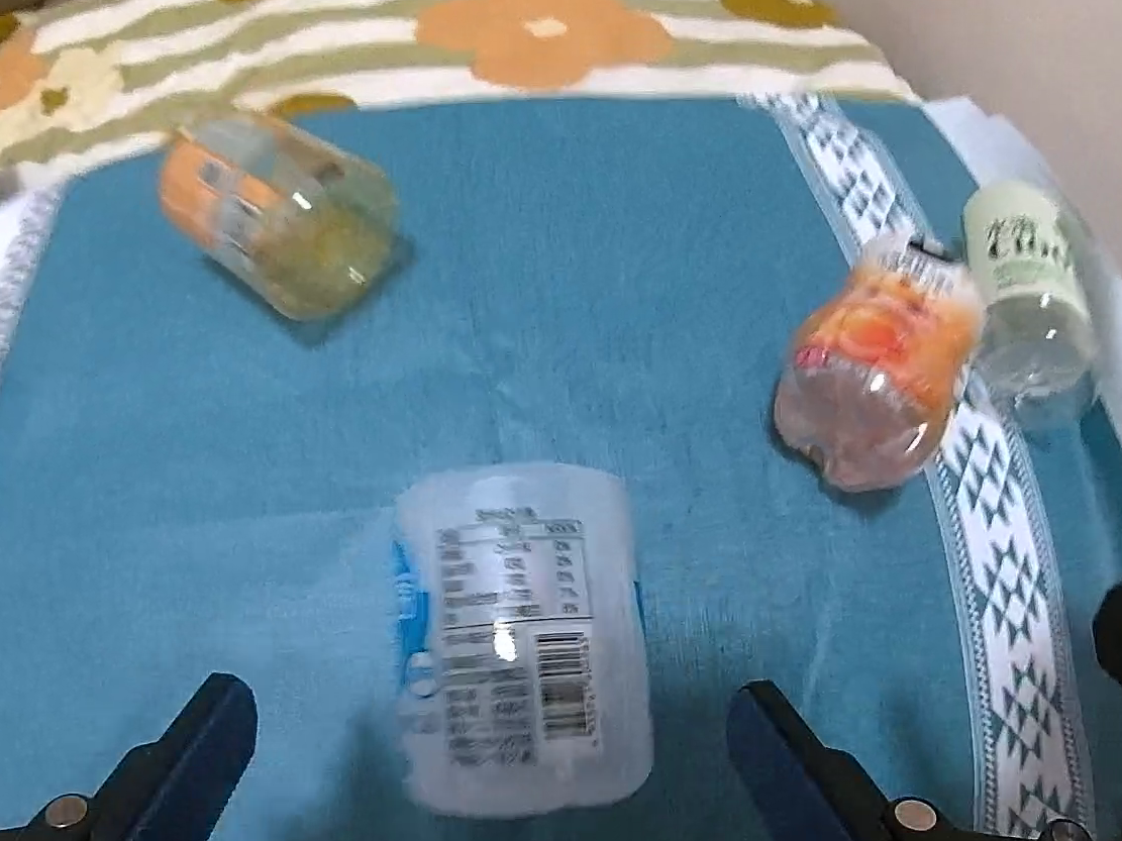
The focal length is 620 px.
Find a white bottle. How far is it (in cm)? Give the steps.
Position in the image: (524, 685)
Endpoints: (501, 467), (534, 812)
Span in the image = √((534 - 501)² + (812 - 467)²) = 347 px
Actual span ≈ 7.3 cm
Depth = focal length × actual span / span in the image = 620 × 7.3 / 347 = 13.0 cm
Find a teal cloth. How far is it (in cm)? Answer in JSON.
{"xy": [193, 475], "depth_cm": 19.8}
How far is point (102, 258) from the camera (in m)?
0.231
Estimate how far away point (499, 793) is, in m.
0.114
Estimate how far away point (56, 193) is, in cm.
24.9
